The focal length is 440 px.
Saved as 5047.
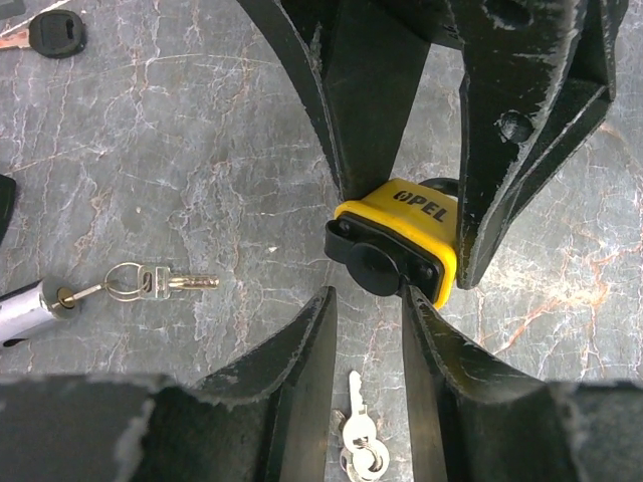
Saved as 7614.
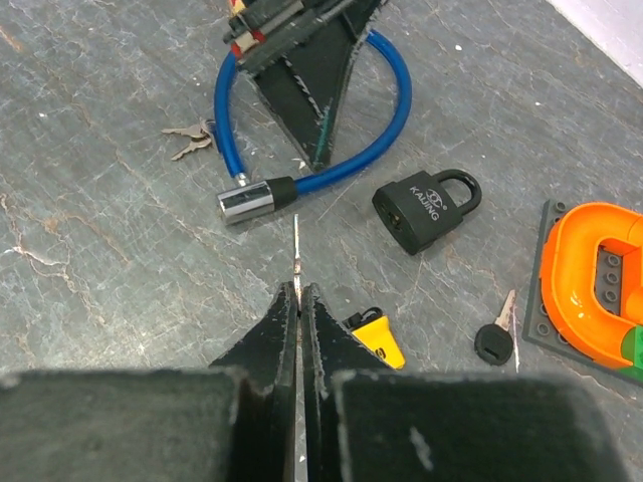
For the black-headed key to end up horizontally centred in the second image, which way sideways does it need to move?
Left.
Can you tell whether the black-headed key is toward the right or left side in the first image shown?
Left.
